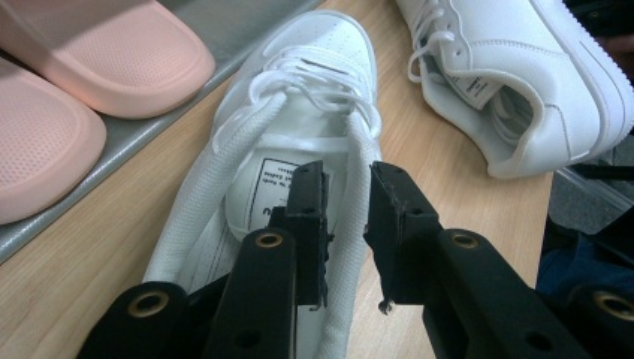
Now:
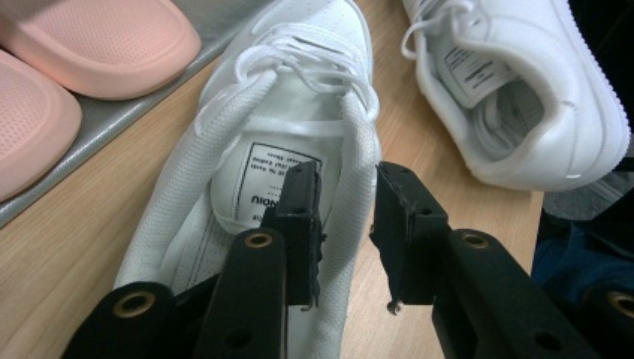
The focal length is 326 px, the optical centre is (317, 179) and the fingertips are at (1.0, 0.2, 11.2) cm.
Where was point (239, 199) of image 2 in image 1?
[252, 211]
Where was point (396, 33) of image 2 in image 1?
[401, 50]
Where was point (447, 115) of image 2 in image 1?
[457, 119]
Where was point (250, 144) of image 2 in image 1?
[262, 159]
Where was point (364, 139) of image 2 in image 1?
[367, 156]
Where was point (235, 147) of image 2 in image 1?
[248, 162]
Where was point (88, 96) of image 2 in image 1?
[112, 116]
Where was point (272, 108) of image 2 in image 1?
[282, 126]
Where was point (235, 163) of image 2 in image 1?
[248, 178]
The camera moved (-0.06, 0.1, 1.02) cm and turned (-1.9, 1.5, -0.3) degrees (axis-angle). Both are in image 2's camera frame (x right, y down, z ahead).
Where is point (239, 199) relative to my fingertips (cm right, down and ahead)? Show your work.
In image 1: (252, 211)
Lens distortion: small
With the camera's turn undone = (252, 211) rotated by (1.9, -1.5, 0.3) degrees = (243, 200)
Parallax in x = 243 − 239 = 4 px, too small to triangulate
Depth by eye ≈ 16.1 cm
Right of the camera = (x − centre x) × depth ÷ focal length = (239 − 317) × 16.1 ÷ 326 = -3.9 cm
Down from the camera = (y − centre y) × depth ÷ focal length = (199 − 179) × 16.1 ÷ 326 = 1.0 cm
Offset = (right, down, depth) − fingertips = (-3.9, 1.0, 16.1) − (1.0, 0.2, 11.2) = (-4.9, 0.8, 4.9) cm
Would the fingertips close on that exact spot? no
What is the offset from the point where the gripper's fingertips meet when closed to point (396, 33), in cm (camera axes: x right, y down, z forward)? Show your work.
In image 1: (401, 50)
Lens distortion: small
With the camera's turn undone = (401, 50) rotated by (1.9, -1.5, 0.3) degrees = (394, 39)
Parallax in y = 39 − 33 = 6 px, too small to triangulate
Depth by eye ≈ 32.2 cm
Right of the camera ≈ 8.0 cm
Down from the camera ≈ -14.6 cm
Offset = (right, down, depth) − fingertips = (8.0, -14.6, 32.2) − (1.0, 0.2, 11.2) = (7.0, -14.8, 21.0) cm
Would the fingertips close on that exact spot? no
